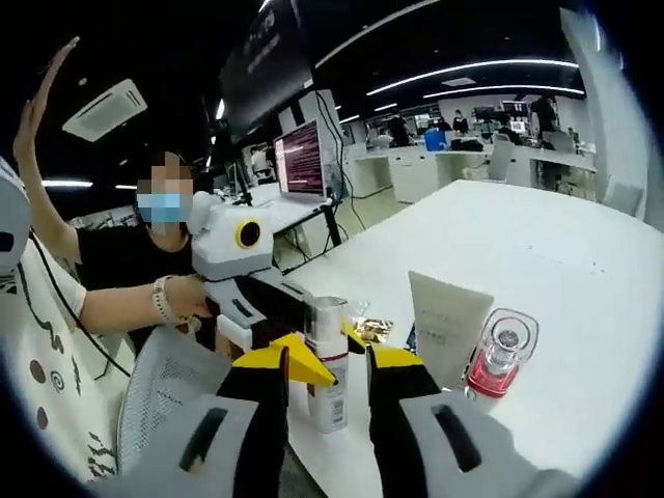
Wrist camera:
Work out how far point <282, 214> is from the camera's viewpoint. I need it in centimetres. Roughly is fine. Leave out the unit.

65

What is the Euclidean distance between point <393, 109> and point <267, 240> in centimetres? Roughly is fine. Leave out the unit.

547

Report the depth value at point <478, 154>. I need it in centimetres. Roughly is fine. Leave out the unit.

172

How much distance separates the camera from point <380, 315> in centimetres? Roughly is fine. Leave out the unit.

36

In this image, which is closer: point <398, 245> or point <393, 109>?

point <398, 245>

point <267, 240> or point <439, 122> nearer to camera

point <267, 240>

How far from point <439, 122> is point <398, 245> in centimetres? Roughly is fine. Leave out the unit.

520

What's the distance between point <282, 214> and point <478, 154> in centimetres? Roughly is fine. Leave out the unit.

218

